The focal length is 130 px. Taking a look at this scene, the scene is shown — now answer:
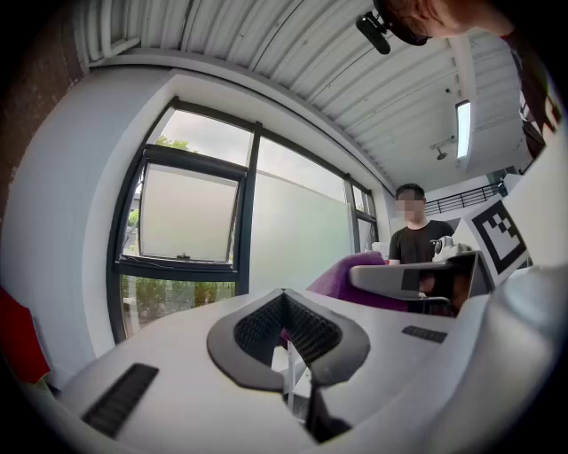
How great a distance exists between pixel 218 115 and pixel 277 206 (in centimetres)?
112.0

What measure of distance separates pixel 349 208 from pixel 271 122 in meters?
1.637

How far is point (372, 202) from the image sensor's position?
2.533 m

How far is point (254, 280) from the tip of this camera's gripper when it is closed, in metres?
1.026

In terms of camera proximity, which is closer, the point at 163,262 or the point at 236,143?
the point at 163,262

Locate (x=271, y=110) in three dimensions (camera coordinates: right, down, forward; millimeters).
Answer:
(-130, -1148, 1096)

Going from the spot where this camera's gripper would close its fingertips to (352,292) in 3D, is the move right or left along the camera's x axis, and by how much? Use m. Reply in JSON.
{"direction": "right", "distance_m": 0.072}

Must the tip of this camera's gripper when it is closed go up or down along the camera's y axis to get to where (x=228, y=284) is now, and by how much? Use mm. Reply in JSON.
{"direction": "down", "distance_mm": 394}

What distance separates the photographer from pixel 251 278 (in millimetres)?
1012

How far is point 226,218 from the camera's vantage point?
111.1cm

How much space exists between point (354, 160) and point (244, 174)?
67.82 inches

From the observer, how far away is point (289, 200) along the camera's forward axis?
53.62 inches

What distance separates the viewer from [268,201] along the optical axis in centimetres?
121.9

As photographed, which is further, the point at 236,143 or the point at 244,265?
the point at 236,143

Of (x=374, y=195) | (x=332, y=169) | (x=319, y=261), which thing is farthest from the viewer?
(x=374, y=195)

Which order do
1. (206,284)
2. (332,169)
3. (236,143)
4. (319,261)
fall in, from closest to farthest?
(206,284) < (236,143) < (319,261) < (332,169)

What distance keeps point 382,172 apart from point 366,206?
863 mm

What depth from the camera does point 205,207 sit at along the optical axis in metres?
1.014

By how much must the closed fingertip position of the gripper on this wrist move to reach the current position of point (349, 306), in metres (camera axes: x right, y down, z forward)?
(0.033, -0.002, -0.038)

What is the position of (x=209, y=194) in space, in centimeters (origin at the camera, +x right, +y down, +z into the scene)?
(-62.9, -25.5, 102.5)

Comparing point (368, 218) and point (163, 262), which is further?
point (368, 218)

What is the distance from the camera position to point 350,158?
5.788ft

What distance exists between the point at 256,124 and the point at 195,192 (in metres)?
0.937

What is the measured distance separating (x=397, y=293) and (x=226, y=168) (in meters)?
1.150

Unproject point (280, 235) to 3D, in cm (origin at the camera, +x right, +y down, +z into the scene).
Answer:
(-3.8, 9.6, 122.8)

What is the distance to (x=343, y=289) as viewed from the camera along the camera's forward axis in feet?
0.457

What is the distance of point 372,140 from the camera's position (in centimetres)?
166.7
